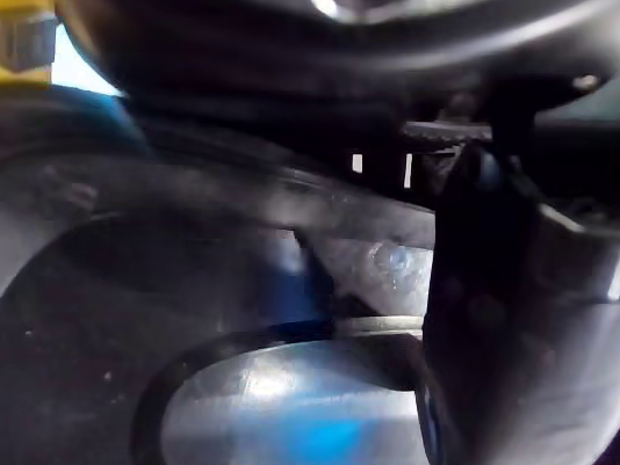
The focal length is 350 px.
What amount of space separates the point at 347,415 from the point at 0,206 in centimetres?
8.9

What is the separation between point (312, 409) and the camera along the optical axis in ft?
0.294

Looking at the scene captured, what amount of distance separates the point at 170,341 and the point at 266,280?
0.026 m

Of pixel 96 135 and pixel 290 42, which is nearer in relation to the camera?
pixel 290 42

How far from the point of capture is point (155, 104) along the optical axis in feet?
0.218

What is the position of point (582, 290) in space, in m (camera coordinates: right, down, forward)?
(0.036, 0.008, 0.042)

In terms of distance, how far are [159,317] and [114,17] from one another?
0.057 metres

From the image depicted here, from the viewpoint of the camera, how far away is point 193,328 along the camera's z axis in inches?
3.23

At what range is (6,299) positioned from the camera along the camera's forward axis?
0.258 ft

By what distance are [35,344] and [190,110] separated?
0.062m

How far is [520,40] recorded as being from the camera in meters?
0.044

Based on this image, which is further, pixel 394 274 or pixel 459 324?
pixel 394 274

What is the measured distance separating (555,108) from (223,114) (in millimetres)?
54

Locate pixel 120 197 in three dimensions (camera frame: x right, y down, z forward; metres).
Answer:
(-0.038, -0.007, 0.075)

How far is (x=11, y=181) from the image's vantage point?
72 mm

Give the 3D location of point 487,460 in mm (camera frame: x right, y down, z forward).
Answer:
(31, 40, 57)

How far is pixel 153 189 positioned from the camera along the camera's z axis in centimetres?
7.4

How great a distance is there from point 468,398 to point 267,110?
0.061 meters

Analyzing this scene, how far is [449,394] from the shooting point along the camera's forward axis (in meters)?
0.063

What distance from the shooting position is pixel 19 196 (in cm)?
7.3

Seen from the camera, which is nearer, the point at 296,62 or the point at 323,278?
the point at 296,62
